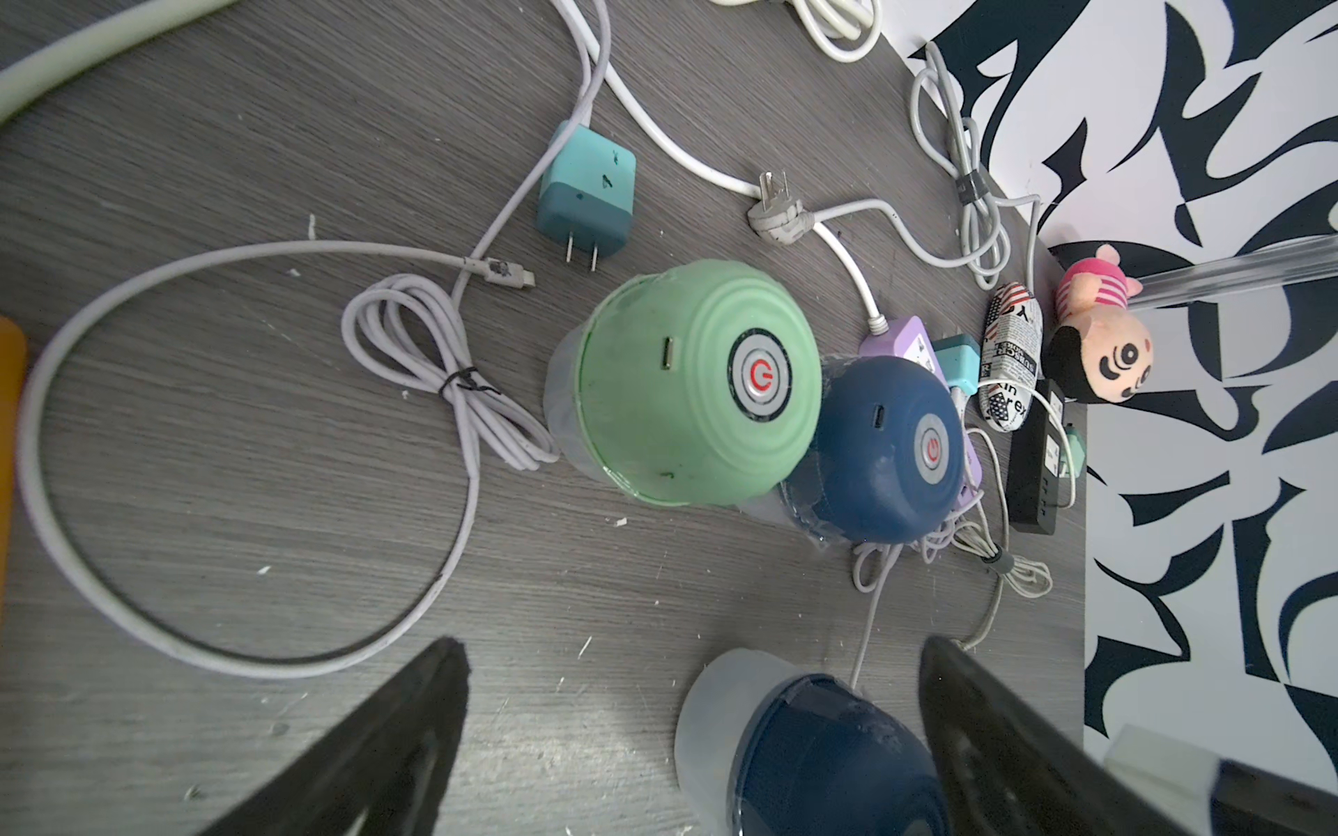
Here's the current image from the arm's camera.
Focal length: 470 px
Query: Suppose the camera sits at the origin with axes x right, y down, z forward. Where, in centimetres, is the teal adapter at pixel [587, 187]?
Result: -4.3, -9.4, 21.7
